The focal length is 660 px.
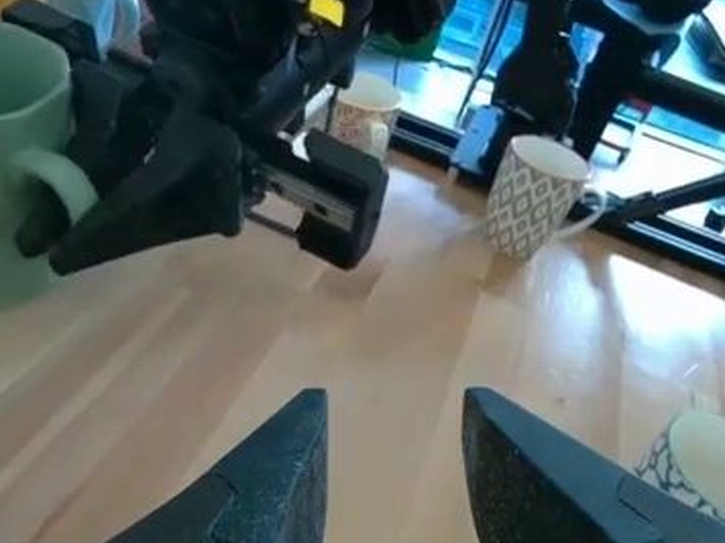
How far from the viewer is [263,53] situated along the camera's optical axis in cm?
26.1

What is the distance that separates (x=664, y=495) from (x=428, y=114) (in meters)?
0.86

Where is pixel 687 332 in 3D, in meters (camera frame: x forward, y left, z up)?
(0.690, -0.334, -0.064)

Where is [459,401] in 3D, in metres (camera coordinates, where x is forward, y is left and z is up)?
(0.528, -0.077, -0.105)

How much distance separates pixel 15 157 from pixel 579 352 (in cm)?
51.4

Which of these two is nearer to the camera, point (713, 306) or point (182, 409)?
point (182, 409)

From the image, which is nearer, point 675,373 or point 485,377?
point 485,377

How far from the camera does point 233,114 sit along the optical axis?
27.1 cm

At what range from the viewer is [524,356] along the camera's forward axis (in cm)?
58.9

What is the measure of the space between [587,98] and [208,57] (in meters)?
1.06

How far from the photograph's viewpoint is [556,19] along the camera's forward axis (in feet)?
2.14

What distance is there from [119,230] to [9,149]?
4.8cm

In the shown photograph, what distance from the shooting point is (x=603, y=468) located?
0.08 m

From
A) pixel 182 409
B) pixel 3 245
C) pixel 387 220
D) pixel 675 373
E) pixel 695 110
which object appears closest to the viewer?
pixel 3 245

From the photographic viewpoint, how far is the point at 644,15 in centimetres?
111.3

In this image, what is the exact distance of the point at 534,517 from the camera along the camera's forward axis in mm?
76

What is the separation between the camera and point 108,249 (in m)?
0.24

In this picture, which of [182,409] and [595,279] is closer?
[182,409]

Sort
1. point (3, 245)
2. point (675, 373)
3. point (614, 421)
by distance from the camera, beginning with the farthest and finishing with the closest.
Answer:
1. point (675, 373)
2. point (614, 421)
3. point (3, 245)

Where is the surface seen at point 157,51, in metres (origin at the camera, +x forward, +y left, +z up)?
(0.278, 0.087, 0.093)

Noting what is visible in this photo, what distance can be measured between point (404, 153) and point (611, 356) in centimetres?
35.9

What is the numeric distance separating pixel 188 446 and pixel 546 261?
0.45 metres

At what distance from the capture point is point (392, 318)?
0.58 meters
